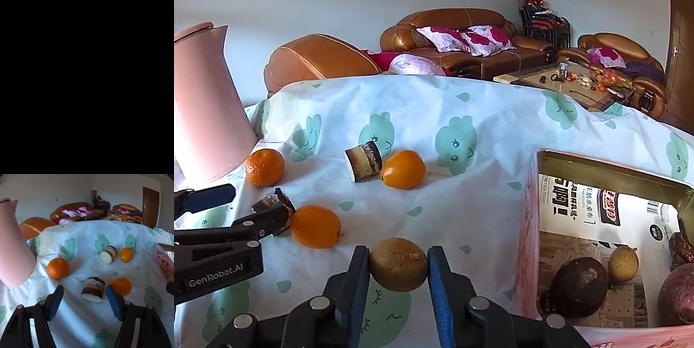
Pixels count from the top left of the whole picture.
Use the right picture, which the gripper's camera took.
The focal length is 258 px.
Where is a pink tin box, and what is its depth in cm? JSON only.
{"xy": [615, 171], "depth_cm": 16.5}
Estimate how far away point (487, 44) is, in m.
2.22
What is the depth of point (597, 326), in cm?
11.0
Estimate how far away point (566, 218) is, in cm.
18.2
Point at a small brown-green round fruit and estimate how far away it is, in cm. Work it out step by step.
Position in the image: (397, 264)
Opposite edges: (398, 237), (398, 292)
Apparent size = 292 - 237 = 55 px
True size ~ 2.5 cm
Depth = focal length * true size / apparent size = 258 * 2.5 / 55 = 11.7 cm
